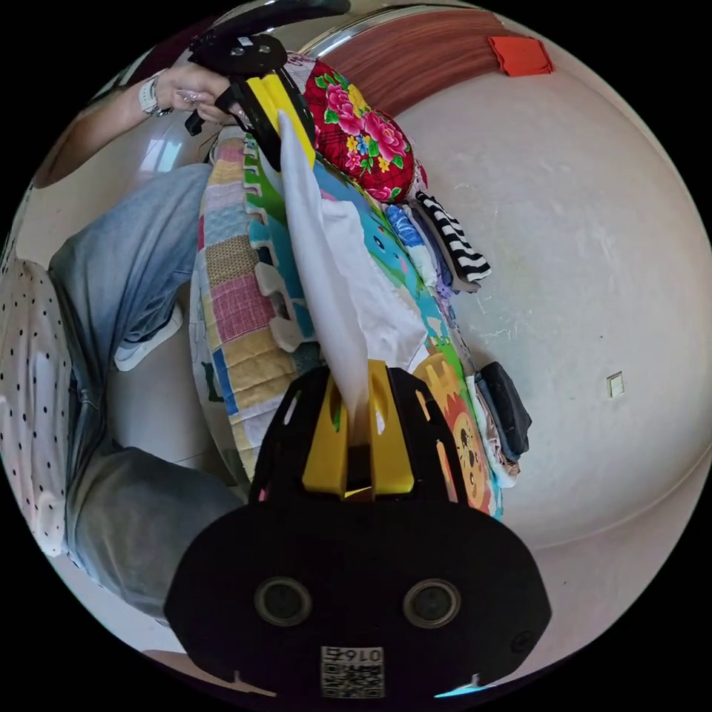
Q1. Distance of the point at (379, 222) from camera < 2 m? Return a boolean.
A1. True

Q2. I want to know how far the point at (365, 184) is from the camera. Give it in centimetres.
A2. Looks like 82.3 cm.

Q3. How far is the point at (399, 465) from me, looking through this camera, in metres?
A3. I'd estimate 0.064 m.

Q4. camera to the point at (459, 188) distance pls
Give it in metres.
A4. I'd say 1.010 m.

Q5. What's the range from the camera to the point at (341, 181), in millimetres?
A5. Approximately 657 mm.

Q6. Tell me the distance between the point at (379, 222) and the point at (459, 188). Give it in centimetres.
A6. About 81.7 cm apart.

